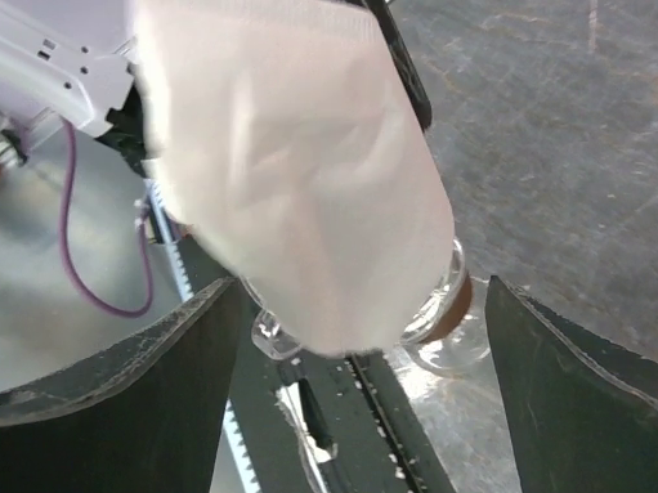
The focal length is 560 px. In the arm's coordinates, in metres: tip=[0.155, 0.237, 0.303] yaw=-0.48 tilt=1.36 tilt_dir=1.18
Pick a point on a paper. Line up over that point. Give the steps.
Paper: at (290, 166)
Where the gripper would land: (371, 297)
Gap right in the picture: about -0.002 m
Gap up in the picture: about 0.019 m
Picture right, in the arm's axes = (cos(yaw), sin(yaw)) = (cos(-0.48), sin(-0.48)) = (0.887, -0.462)
Picture up, in the arm's axes = (-sin(yaw), cos(yaw)) = (0.462, 0.887)
Move = gap right * picture right + gap up * picture up = -0.002 * (0.887, -0.462) + 0.019 * (0.462, 0.887) = (0.007, 0.018) m
Goal = tip + move = (0.155, 0.237) + (0.007, 0.018) = (0.162, 0.255) m
Distance to move = sqrt(0.007^2 + 0.018^2) = 0.019 m
Lined up before the move (within 0.02 m)? 0.019 < 0.02, so yes
